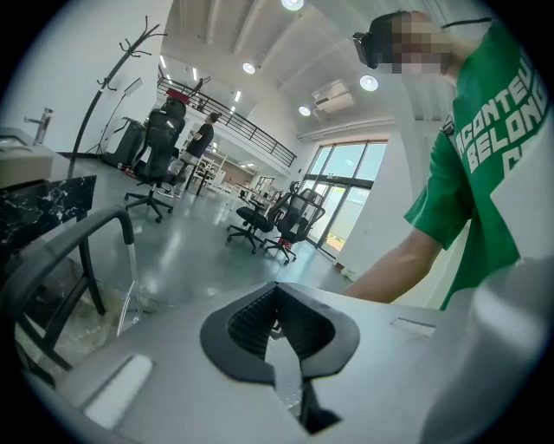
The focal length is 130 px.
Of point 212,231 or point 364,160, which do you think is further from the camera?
point 364,160

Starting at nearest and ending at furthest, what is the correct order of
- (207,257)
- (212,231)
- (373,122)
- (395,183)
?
(207,257)
(212,231)
(395,183)
(373,122)

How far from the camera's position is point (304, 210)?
1756mm

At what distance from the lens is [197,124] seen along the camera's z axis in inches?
167.61

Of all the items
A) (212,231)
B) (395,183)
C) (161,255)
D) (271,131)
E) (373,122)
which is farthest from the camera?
(271,131)

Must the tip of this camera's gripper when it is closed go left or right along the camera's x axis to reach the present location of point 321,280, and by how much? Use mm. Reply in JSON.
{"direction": "right", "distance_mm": 709}

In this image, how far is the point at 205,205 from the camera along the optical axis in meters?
2.689

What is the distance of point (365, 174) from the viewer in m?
3.673

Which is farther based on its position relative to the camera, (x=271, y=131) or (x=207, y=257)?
(x=271, y=131)

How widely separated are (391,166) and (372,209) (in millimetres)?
1358

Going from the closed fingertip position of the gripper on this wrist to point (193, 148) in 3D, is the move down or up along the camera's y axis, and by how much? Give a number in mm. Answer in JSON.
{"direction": "up", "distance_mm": 1342}

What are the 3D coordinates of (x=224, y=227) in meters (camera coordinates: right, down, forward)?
(-0.855, 0.112, 2.104)

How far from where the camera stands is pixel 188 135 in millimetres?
4274

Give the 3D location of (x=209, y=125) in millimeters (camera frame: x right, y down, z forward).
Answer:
(-1229, -1753, 1956)

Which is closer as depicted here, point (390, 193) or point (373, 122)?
point (390, 193)

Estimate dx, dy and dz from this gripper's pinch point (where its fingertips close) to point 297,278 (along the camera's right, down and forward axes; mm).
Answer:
(267, 700, 1513)

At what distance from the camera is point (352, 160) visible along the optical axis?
424.3cm

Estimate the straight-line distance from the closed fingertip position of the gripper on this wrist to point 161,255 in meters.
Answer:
1.167

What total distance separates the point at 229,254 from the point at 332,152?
5921 millimetres

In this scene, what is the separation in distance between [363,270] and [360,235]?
2.929 ft

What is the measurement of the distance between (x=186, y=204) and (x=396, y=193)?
181.91 inches

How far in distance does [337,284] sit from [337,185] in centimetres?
363.2

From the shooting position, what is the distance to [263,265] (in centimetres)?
155.9

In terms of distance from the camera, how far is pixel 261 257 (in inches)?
69.23

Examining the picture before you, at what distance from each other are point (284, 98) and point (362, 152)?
15.272ft

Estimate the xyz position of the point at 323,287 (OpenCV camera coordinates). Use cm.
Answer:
(67.4, 95.4, 171.5)

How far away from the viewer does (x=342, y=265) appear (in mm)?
3153
